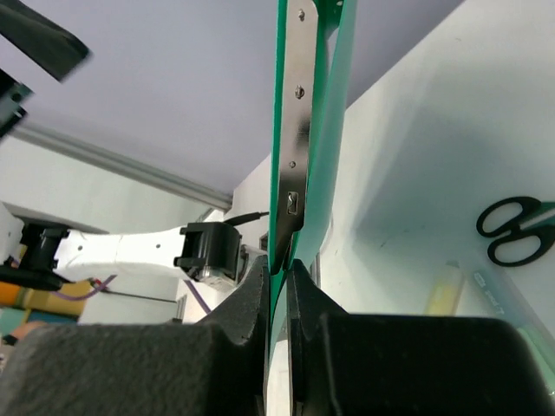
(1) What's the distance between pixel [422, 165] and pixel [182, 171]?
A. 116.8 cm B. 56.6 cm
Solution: B.
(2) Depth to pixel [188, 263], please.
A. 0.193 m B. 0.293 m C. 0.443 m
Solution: C.
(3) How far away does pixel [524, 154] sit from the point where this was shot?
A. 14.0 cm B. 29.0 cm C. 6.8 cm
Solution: B.
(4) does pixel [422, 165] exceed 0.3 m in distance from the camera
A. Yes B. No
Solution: A.
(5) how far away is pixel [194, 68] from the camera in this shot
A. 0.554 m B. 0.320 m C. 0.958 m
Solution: A.
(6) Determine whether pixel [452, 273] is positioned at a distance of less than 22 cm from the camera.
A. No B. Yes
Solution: A.
